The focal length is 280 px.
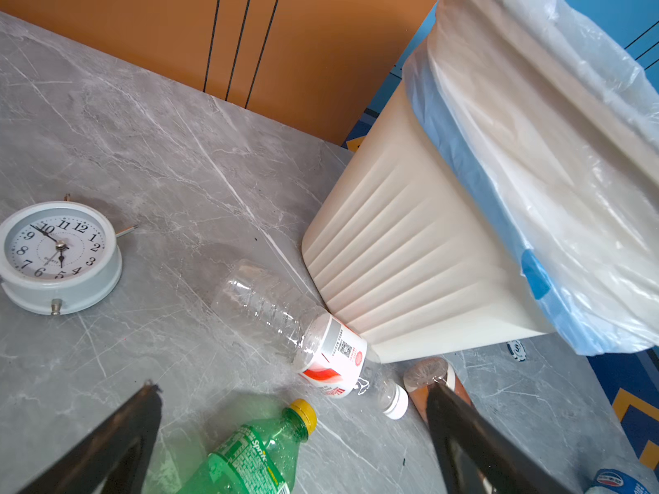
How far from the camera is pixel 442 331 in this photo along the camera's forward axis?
0.25 m

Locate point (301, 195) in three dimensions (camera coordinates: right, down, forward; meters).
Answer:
(-0.048, -0.077, 0.437)

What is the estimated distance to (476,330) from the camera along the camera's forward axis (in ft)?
0.76

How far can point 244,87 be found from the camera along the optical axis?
17.83 inches

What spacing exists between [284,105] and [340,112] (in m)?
0.10

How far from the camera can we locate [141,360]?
0.24 m

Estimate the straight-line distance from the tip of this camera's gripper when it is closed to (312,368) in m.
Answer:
0.18

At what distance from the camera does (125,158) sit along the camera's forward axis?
31.2cm

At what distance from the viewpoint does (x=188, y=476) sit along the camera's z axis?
22.0 centimetres

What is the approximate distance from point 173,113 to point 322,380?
39.5 cm

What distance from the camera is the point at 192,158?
0.36 m

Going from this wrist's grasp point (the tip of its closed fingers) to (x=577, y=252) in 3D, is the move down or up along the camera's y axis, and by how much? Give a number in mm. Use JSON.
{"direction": "up", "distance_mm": 47}

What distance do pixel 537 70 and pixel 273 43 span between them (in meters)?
0.38

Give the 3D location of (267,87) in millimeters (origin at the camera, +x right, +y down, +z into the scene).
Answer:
(-107, -254, 457)

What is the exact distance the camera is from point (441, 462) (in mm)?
95

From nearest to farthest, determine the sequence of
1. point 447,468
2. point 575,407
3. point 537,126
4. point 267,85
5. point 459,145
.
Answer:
point 447,468
point 537,126
point 459,145
point 267,85
point 575,407

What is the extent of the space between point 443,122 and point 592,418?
0.63 metres

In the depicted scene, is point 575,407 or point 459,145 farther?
point 575,407

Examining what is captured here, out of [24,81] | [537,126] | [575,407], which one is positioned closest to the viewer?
[537,126]

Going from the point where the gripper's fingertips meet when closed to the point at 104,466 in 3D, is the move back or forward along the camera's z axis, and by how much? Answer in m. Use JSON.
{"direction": "back", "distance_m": 0.035}

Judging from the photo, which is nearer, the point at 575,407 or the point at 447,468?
the point at 447,468

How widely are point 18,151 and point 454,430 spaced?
1.406 ft

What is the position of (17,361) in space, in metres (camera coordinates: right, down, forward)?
(-0.249, 0.085, 0.192)

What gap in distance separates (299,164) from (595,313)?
397 mm

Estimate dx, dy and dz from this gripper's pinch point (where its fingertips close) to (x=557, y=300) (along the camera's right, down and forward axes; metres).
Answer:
(0.137, -0.022, 0.077)

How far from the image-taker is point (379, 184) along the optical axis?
24.4cm
